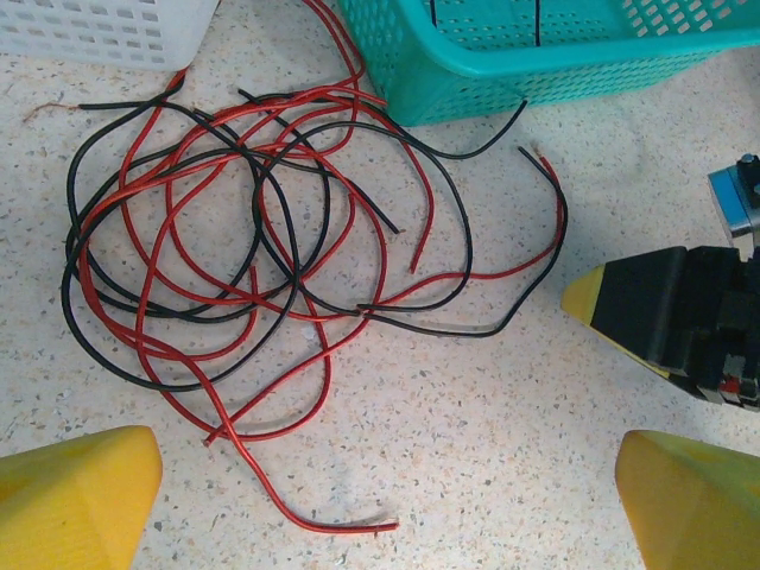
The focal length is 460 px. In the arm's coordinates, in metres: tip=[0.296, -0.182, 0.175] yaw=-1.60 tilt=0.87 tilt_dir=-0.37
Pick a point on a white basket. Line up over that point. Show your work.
White basket: pixel (146, 35)
Going straight down, the gripper lands at: (270, 446)
Error right in the image ≈ -0.086 m
Error up in the image ≈ 0.195 m
Image right, in the arm's axes = (cos(yaw), sin(yaw)) = (cos(-1.60), sin(-1.60)) = (-0.029, -1.000)
Image up, in the arm's axes = (-sin(yaw), cos(yaw)) = (1.000, -0.029)
Move = error right * image right + error up * image up = -0.086 * (-0.029, -1.000) + 0.195 * (1.000, -0.029) = (0.197, 0.080) m
Target = tip + move = (0.296, -0.182) + (0.197, 0.080) = (0.493, -0.102) m
Length of the move = sqrt(0.197^2 + 0.080^2) = 0.213 m
Lined up to begin with (within 0.02 m)? 0.213 >= 0.02, so no
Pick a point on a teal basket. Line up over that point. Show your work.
Teal basket: pixel (473, 64)
Going straight down, the gripper lands at: (270, 446)
Error right in the image ≈ 0.063 m
Error up in the image ≈ 0.170 m
Image right, in the arm's axes = (cos(yaw), sin(yaw)) = (cos(-1.60), sin(-1.60)) = (-0.029, -1.000)
Image up, in the arm's axes = (-sin(yaw), cos(yaw)) = (1.000, -0.029)
Move = error right * image right + error up * image up = 0.063 * (-0.029, -1.000) + 0.170 * (1.000, -0.029) = (0.168, -0.068) m
Target = tip + move = (0.296, -0.182) + (0.168, -0.068) = (0.464, -0.250) m
Length of the move = sqrt(0.168^2 + (-0.068)^2) = 0.181 m
Lined up to begin with (within 0.02 m)? 0.181 >= 0.02, so no
